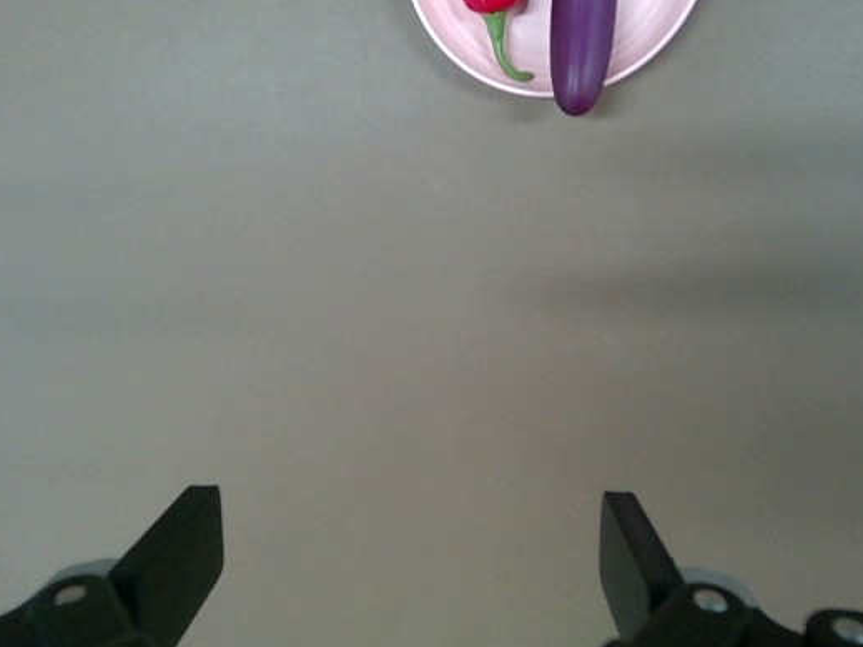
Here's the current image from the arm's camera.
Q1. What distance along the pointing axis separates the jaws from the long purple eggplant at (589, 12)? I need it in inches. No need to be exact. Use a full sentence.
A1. Ignoring sideways offset, the long purple eggplant at (589, 12) is ahead of the fingertips along the gripper's axis by 10 inches.

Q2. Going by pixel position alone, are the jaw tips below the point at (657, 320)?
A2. Yes.

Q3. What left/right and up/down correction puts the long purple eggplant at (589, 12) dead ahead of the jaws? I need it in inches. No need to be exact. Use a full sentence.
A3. The sideways and vertical offset from the gripper's axis to the long purple eggplant at (589, 12) is 4 inches to the right and 8 inches up.

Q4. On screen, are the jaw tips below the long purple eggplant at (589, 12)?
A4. Yes.

